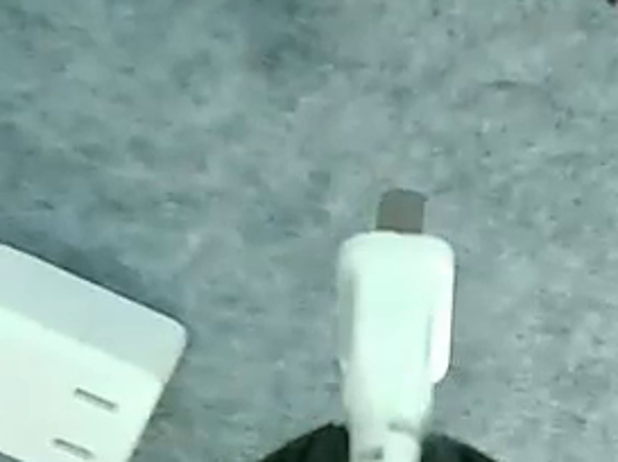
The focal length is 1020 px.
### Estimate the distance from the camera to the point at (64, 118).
Around 6.9 inches

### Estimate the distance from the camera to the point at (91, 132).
Around 6.9 inches

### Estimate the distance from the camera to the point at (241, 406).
Around 7.8 inches

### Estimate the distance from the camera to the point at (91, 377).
Around 6.8 inches

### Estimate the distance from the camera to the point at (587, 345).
Around 7.2 inches

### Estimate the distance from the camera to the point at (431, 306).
Around 5.0 inches

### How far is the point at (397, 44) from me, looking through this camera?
Around 6.3 inches

